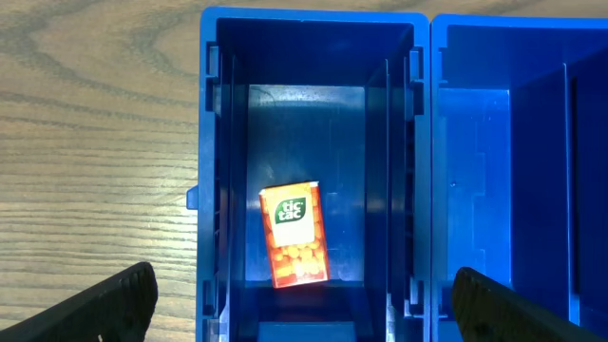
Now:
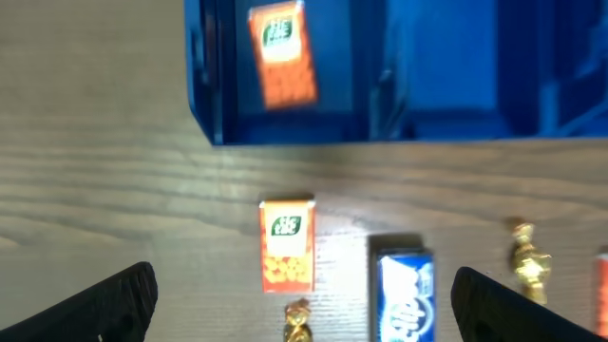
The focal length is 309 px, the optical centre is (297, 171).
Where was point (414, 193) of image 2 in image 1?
out of view
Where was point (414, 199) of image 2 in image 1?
out of view
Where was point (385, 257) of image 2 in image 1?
out of view
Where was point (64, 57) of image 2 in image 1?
[66, 213]
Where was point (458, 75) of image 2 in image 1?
[474, 251]
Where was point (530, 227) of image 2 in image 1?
out of view
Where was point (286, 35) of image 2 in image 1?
[300, 217]
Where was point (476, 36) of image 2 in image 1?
[492, 212]
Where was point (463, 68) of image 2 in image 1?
[478, 245]
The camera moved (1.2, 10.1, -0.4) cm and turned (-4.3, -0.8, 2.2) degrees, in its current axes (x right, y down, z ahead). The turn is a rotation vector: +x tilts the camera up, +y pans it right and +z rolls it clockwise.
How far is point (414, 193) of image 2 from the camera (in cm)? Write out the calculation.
Same point in image 1: out of view, so can't triangulate
Estimated depth ~ 22.1 cm
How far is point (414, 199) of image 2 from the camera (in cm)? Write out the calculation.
Same point in image 1: out of view, so can't triangulate
Estimated depth ~ 22.1 cm
